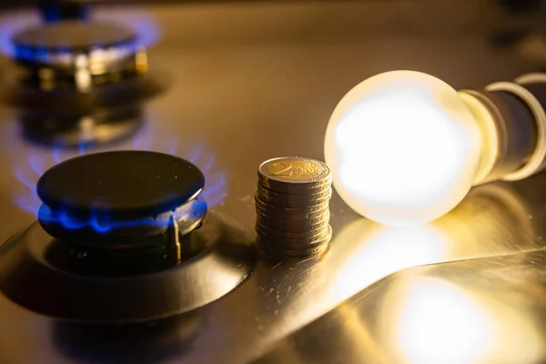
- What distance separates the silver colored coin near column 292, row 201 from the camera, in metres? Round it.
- about 0.38m
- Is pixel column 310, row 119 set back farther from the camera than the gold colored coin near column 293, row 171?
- yes
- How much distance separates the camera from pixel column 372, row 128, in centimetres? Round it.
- about 39cm
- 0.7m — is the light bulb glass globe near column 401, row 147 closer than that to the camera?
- yes
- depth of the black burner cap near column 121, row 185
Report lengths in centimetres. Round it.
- about 37cm
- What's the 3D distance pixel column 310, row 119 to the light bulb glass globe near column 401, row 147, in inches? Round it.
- about 6in
